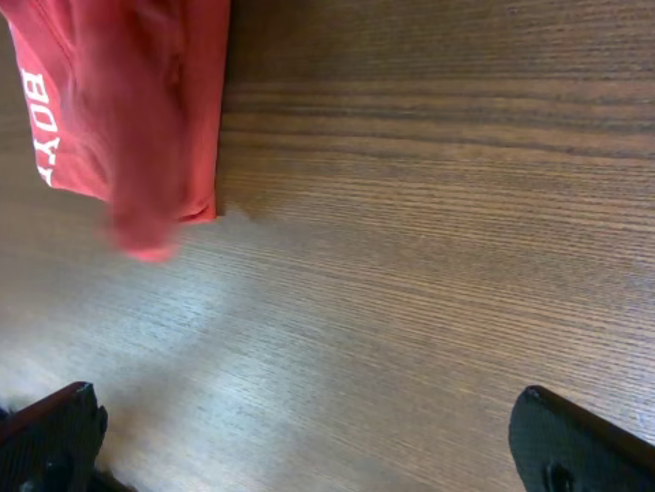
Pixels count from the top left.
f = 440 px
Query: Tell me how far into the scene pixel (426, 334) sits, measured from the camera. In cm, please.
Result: 23.0
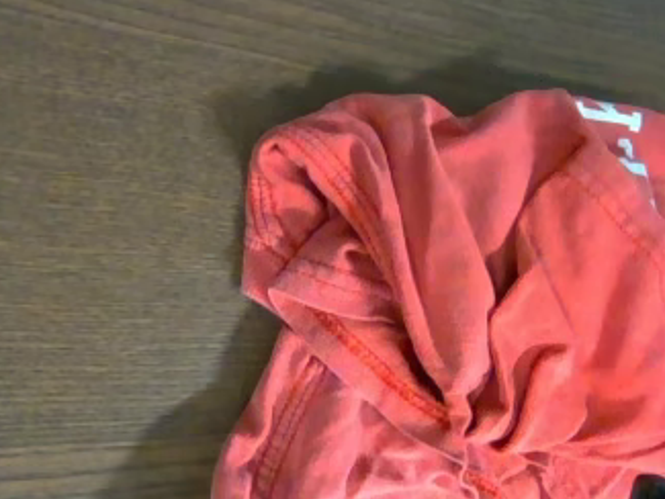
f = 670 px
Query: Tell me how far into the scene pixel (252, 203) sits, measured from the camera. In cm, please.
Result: 22.9
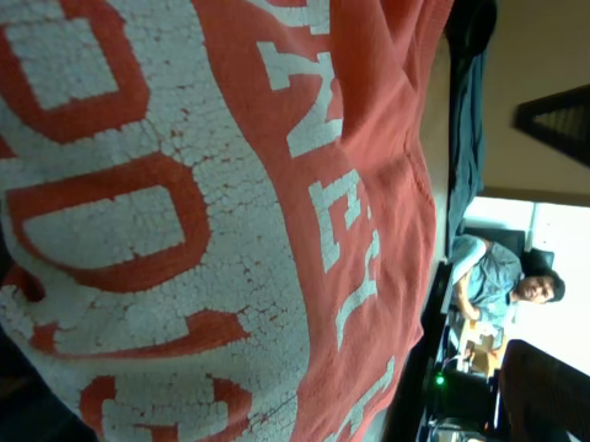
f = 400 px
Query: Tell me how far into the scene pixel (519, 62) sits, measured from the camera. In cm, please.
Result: 65.4
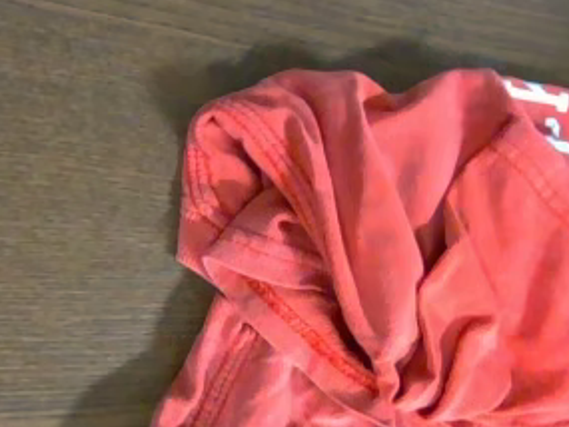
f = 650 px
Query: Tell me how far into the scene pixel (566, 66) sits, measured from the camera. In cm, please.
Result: 32.4
